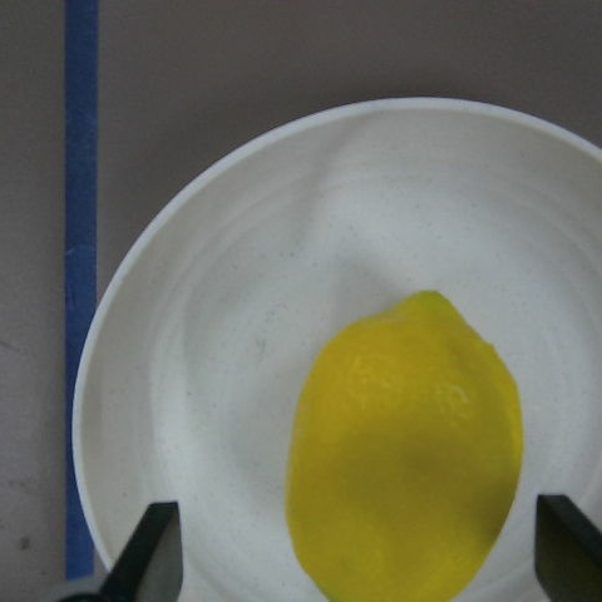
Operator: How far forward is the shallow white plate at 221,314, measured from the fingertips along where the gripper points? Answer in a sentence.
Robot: Looking down the gripper's axis, the fingertips are behind the shallow white plate at 221,314 by 30 mm.
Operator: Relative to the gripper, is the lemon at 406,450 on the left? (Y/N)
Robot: N.
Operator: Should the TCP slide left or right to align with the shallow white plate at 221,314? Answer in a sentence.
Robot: The side of the gripper that the shallow white plate at 221,314 is on is the left.
